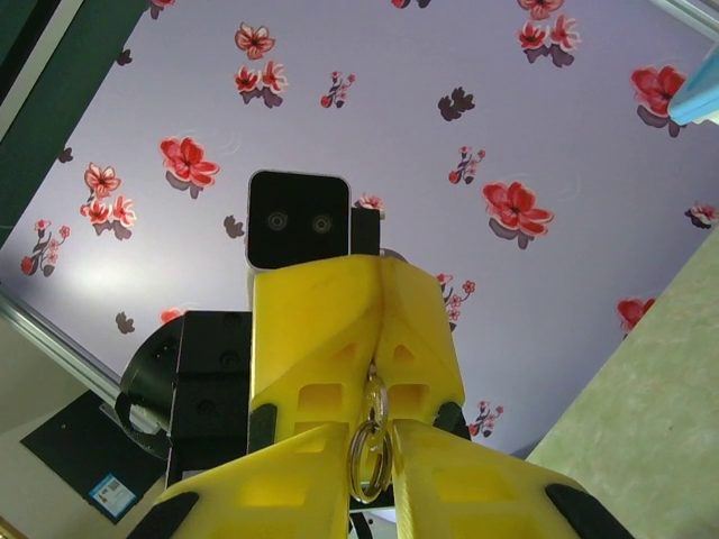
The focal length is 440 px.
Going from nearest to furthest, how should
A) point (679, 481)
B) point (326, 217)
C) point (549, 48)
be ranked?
point (326, 217) → point (679, 481) → point (549, 48)

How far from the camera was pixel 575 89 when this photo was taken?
669mm

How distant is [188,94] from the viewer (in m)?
0.752

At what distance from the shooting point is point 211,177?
0.751 meters

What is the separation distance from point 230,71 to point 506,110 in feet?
1.514

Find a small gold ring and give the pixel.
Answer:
[375, 389]

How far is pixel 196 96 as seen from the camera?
0.750 m

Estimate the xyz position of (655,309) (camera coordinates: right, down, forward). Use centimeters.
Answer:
(39.4, 5.3, 58.3)

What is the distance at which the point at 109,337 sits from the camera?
2.579 ft

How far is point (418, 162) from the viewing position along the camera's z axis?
0.706m

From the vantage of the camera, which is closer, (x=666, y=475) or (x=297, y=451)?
(x=297, y=451)

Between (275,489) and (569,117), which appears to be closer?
(275,489)

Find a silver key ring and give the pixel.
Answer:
[371,455]

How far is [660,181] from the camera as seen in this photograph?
2.167 feet

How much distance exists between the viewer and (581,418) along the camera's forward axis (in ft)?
1.891

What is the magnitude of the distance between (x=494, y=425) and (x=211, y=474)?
71.7 cm

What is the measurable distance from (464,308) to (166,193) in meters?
0.547

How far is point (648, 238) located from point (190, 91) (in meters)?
0.787

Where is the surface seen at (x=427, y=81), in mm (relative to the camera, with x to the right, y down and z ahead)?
(104, -302, 698)
